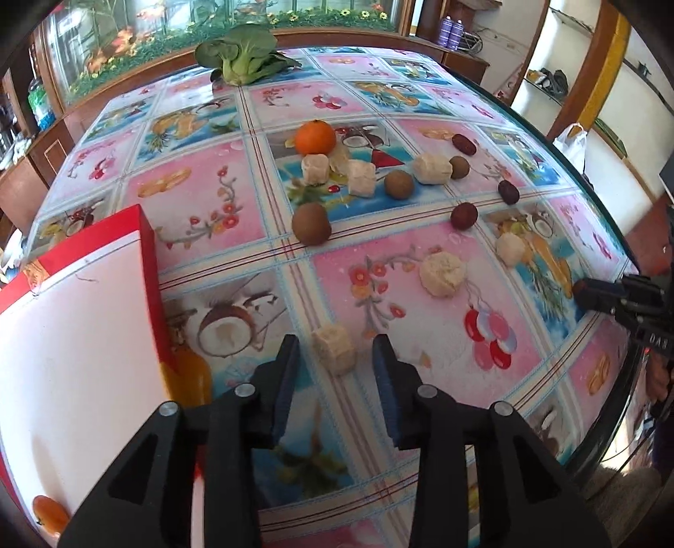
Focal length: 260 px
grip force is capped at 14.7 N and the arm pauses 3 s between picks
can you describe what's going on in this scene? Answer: two black gripper jaws reach over a table with a colorful patterned cloth, where pale chunks, brown round things and dark reddish ones are scattered about. there's a leafy green vegetable at the far end and a red-edged white tray on the left. another black gripper pokes in from the right.
Estimate depth: the orange at 315,137. Answer in a sentence. Answer: I'd say 18.0 cm.
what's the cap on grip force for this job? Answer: 14.7 N
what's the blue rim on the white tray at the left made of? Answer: the rim is red, not blue
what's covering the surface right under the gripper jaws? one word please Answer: tablecloth
